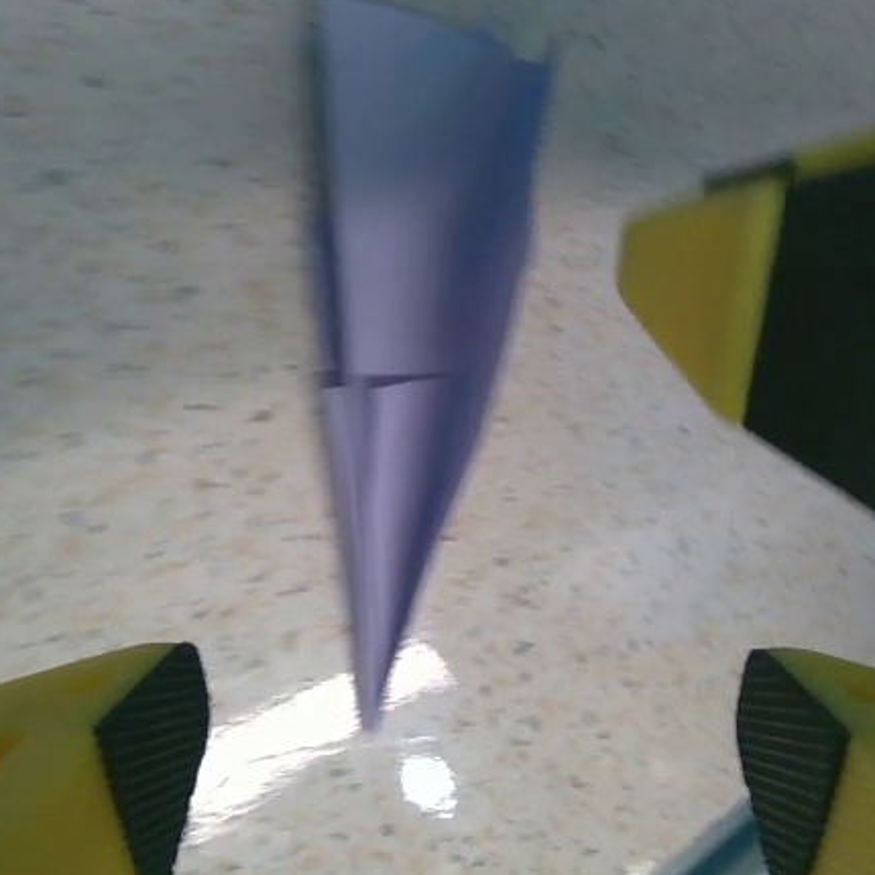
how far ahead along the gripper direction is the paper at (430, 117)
Around 18.6cm

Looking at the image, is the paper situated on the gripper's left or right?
Left

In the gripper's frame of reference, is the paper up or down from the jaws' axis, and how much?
Up: 3.9cm

